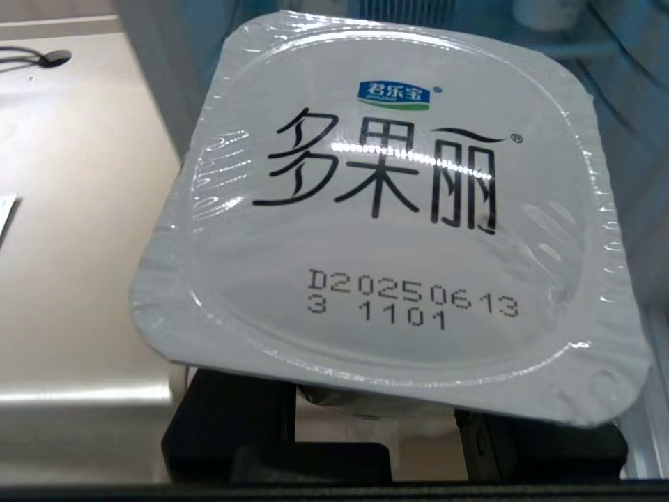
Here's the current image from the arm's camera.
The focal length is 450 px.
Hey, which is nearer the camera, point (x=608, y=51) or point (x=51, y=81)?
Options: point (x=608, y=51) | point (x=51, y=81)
point (x=608, y=51)
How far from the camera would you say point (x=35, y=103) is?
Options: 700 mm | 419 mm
700 mm
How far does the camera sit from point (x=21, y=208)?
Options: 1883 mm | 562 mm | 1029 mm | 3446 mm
562 mm
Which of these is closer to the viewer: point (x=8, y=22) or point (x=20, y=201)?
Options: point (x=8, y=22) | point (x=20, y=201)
point (x=20, y=201)
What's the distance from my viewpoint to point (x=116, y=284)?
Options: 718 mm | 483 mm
483 mm
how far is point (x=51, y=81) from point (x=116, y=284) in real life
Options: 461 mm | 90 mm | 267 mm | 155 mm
461 mm
